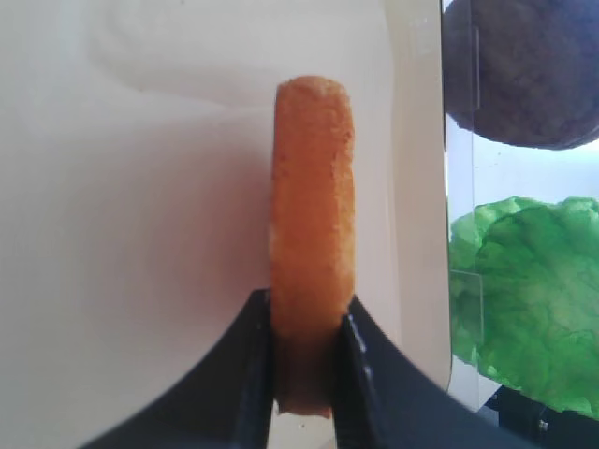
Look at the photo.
In this image, the depth of the spot at pixel <268, 315> is roughly ten centimetres.
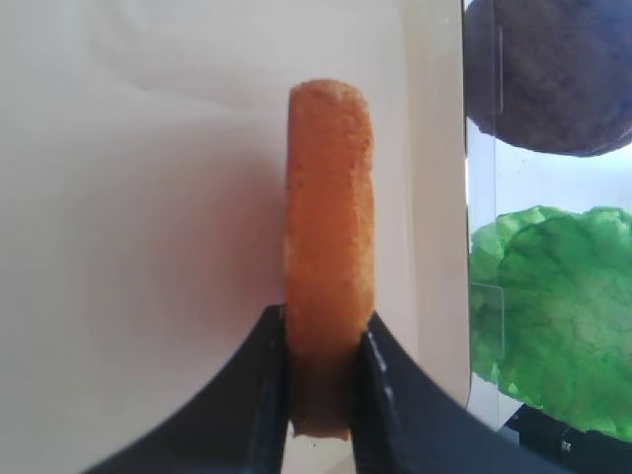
In this image, the depth of the spot at pixel <204, 23> is roughly fifteen centimetres.
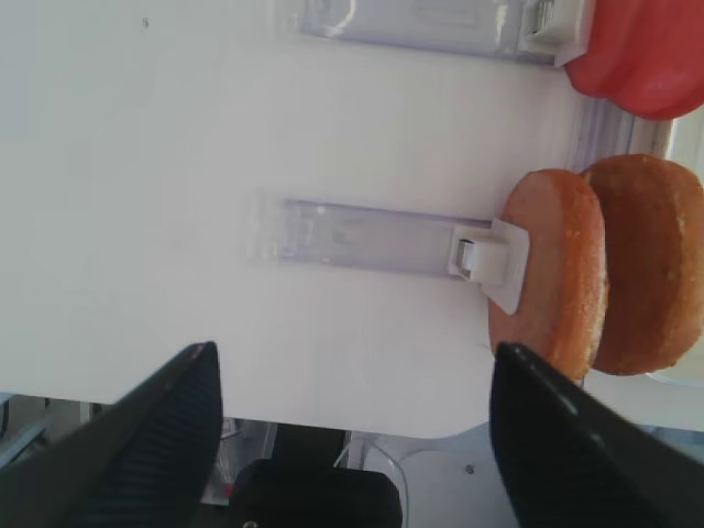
In this image, the depth of the spot at pixel <636, 190> is roughly twenty-two centimetres.
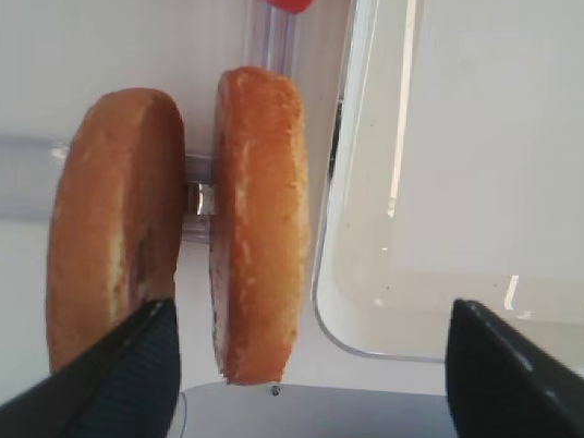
In this image, the depth of the spot at pixel <425, 147> is roughly twenty-one centimetres.
